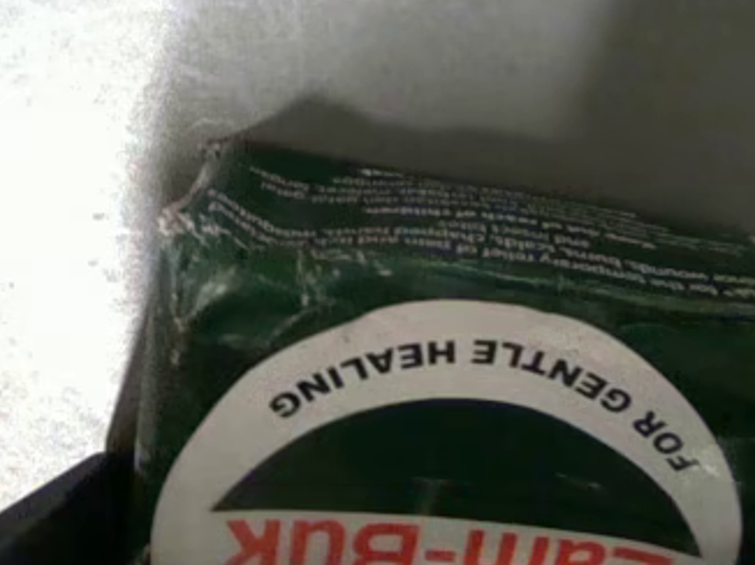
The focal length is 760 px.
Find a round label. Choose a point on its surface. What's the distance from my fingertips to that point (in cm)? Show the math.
Where the fingertips would meet: pixel (401, 499), depth ≈ 9.5 cm
Round label: pixel (452, 485), depth ≈ 6.6 cm
Ahead = object depth - fingertip depth = 6.6 - 9.5 = -2.9 cm
Right of the fingertips ≈ 0.5 cm
Down from the fingertips ≈ -1.2 cm
Total distance = sqrt(ahead^2 + right^2 + down^2) = sqrt((-2.9)^2 + 0.5^2 + (-1.2)^2) = 3.2 cm
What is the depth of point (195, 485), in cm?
6.6
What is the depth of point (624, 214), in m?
0.083
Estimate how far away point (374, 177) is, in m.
0.077
